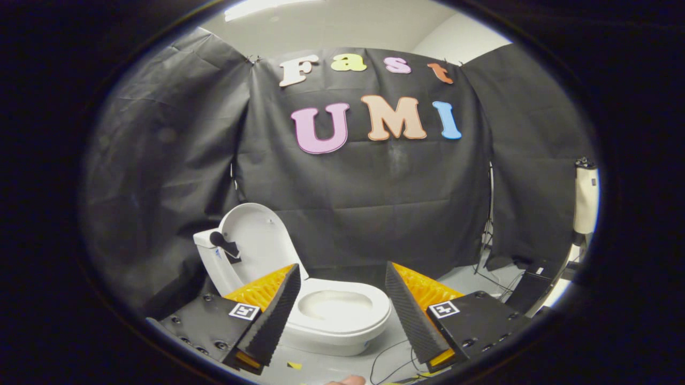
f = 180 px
does the surface at (362, 305) exceed 88 cm in distance from the camera
Write 1 for yes and 0 for no.
0
From where this photo was taken, how far away is the surface at (303, 112)?
78.0 cm
From the surface at (351, 313), how far is the toilet bowl @ (337, 314)?
5.7 cm
